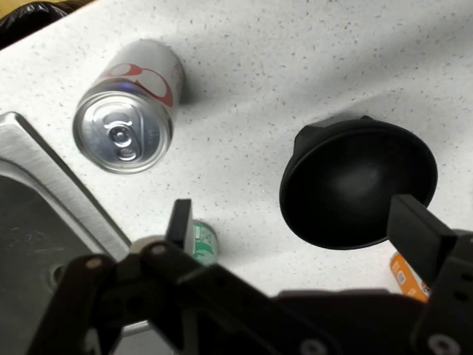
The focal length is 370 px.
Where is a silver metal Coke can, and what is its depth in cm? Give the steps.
Position in the image: (126, 111)
Edge pixels: (85, 94), (174, 117)
Apparent size = sqrt((174 - 85)^2 + (117 - 94)^2) = 92 px
True size: about 5.0 cm
Distance from the camera = focal length * true size / apparent size = 370 * 5.0 / 92 = 20.1 cm
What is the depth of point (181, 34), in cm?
27.9
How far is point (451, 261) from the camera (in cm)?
9.6
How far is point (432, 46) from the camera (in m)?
0.287
